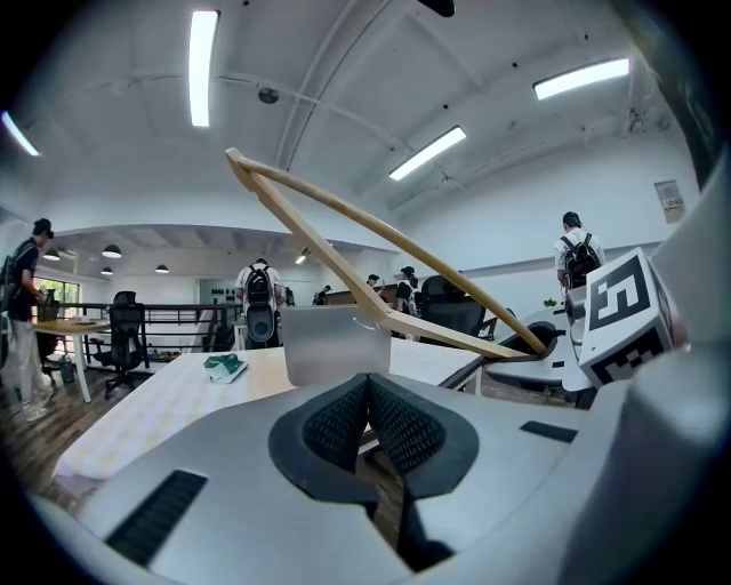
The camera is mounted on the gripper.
Q: Estimate the real-world distance between the point at (466, 321) and the point at (426, 295).
A: That's roughly 0.38m.
Q: distance the point at (498, 222) and the point at (456, 194)
A: Somewhere around 1.08m.
Q: Ranking the point at (313, 242) and the point at (456, 194) by distance from the camera, which comes out farther?
A: That's the point at (456, 194).
Q: what's the real distance the point at (387, 351) to the point at (302, 282)
A: The distance is about 5.48m.
